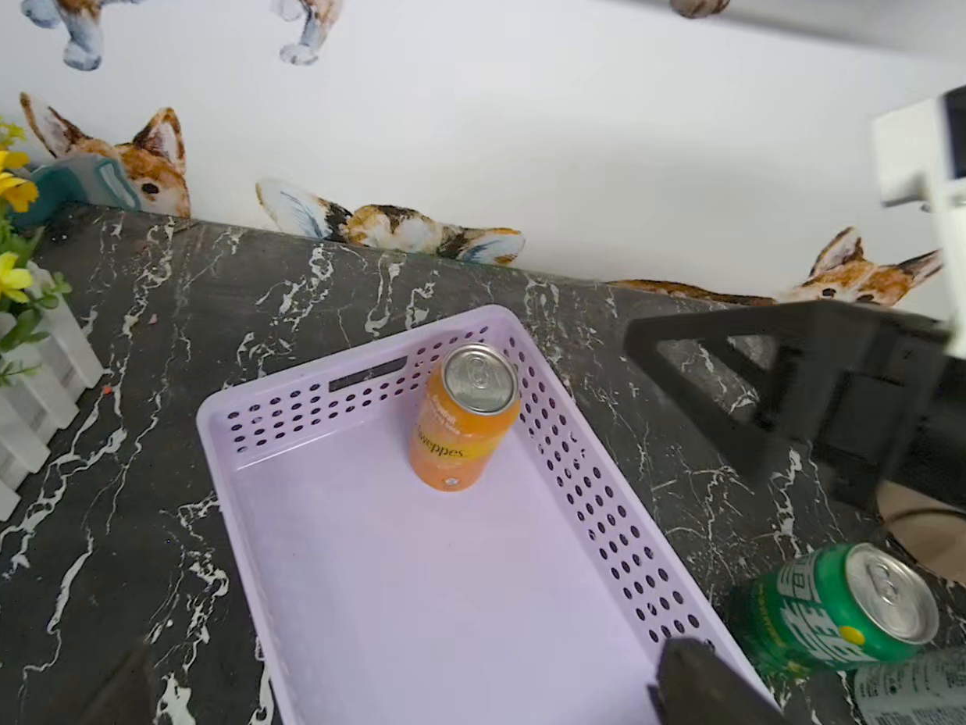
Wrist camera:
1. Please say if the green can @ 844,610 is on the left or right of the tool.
right
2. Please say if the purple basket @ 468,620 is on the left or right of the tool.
right
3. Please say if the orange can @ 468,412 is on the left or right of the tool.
right
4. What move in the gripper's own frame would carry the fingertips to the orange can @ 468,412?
right 3.5 cm, down 8.8 cm, forward 22.9 cm
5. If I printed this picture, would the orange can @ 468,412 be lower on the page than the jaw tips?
no
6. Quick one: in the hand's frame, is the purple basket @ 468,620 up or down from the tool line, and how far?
down 23.2 cm
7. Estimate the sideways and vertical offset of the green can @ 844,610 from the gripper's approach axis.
right 25.7 cm, down 17.3 cm
